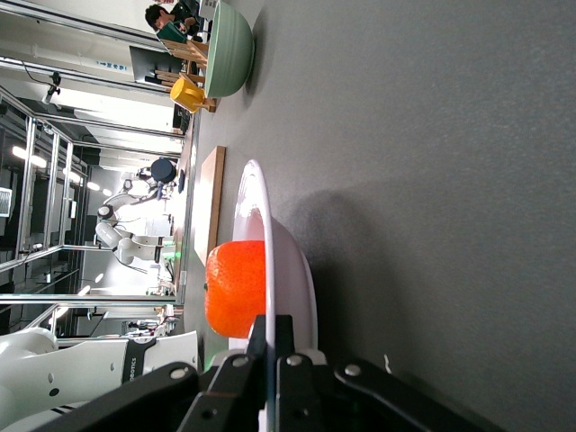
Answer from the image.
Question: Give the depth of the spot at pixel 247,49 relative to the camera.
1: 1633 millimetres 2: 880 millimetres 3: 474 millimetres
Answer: 3

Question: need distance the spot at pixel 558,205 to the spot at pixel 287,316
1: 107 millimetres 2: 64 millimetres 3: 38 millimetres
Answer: 1

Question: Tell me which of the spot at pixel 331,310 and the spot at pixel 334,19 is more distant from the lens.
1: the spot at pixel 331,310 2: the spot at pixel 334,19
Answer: 2

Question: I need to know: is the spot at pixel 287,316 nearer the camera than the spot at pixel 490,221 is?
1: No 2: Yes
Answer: 1

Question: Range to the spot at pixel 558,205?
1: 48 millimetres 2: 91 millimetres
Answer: 2

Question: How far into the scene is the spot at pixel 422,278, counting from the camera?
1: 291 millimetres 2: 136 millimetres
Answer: 2

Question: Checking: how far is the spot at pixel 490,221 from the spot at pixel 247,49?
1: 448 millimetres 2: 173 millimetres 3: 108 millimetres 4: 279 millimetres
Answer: 1

